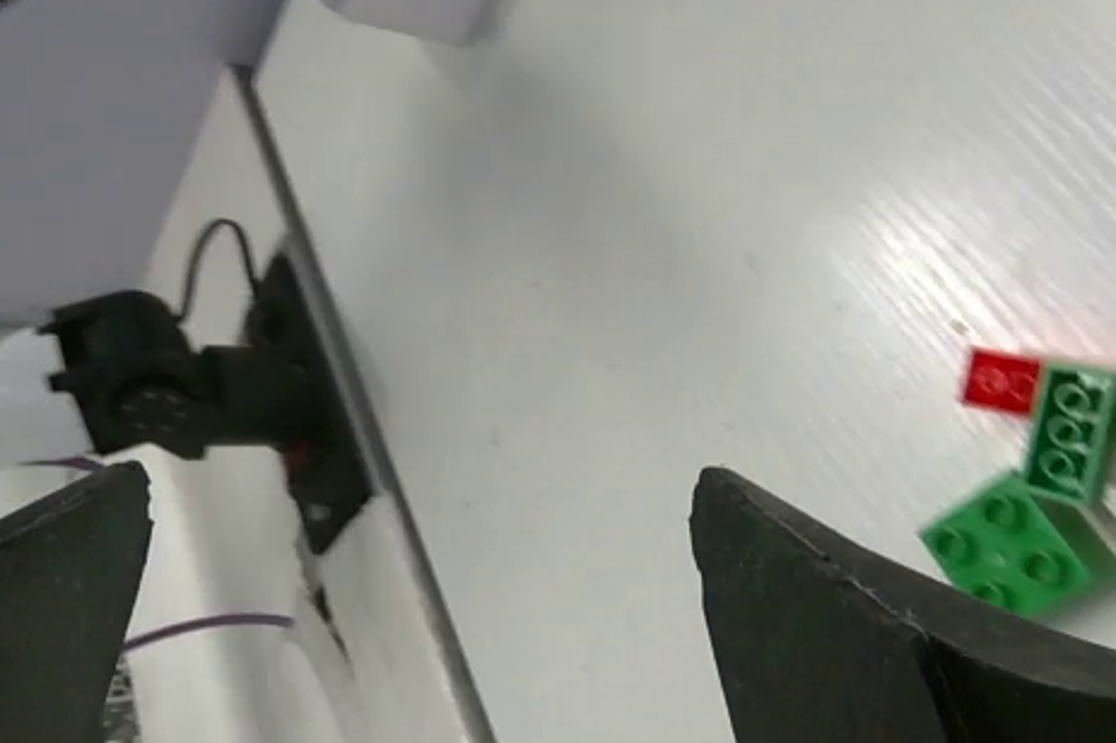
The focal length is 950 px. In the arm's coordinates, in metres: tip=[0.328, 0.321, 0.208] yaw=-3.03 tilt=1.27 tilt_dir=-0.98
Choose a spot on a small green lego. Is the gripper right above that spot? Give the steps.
Small green lego: at (1023, 553)
Going straight down, the gripper lands at: (989, 491)
Gap right in the picture ≈ 0.007 m
Gap up in the picture ≈ -0.016 m
Picture right, in the arm's axes = (cos(yaw), sin(yaw)) = (cos(-3.03), sin(-3.03)) = (-0.994, -0.111)
Picture up, in the arm's axes = (-sin(yaw), cos(yaw)) = (0.111, -0.994)
Move = gap right × picture right + gap up × picture up = 0.007 × (-0.994, -0.111) + (-0.016) × (0.111, -0.994) = (-0.009, 0.015) m
New position = tip + move = (0.328, 0.321) + (-0.009, 0.015) = (0.319, 0.336) m
Length of the move = √((-0.009)² + 0.015²) = 0.017 m
Lined up (within 0.02 m)? 0.017 < 0.02, so yes
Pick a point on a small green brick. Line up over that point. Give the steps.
Small green brick: at (1083, 404)
Going straight down, the gripper lands at: (989, 491)
Gap right in the picture ≈ 0.025 m
Gap up in the picture ≈ 0.020 m
Picture right, in the arm's axes = (cos(yaw), sin(yaw)) = (cos(-3.03), sin(-3.03)) = (-0.994, -0.111)
Picture up, in the arm's axes = (-sin(yaw), cos(yaw)) = (0.111, -0.994)
Move = gap right × picture right + gap up × picture up = 0.025 × (-0.994, -0.111) + 0.020 × (0.111, -0.994) = (-0.023, -0.023) m
New position = tip + move = (0.328, 0.321) + (-0.023, -0.023) = (0.305, 0.298) m
Length of the move = √((-0.023)² + (-0.023)²) = 0.033 m
Lined up before the move (within 0.02 m)? 0.033 ≥ 0.02, so no
